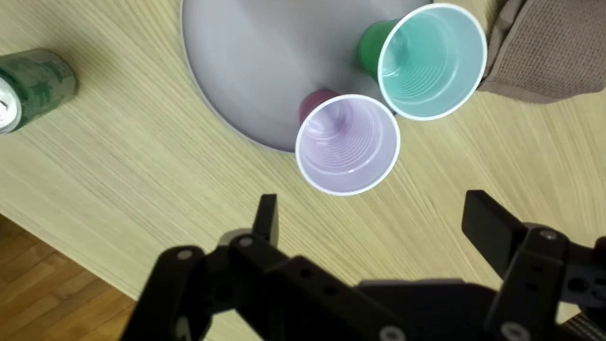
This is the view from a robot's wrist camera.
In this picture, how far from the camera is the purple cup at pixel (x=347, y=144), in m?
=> 0.376m.
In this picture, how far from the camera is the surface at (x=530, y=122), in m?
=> 0.450m.
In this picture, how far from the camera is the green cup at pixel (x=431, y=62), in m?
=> 0.340m.
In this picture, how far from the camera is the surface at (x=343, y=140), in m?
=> 0.389m.
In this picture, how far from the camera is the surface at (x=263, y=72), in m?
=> 0.381m.
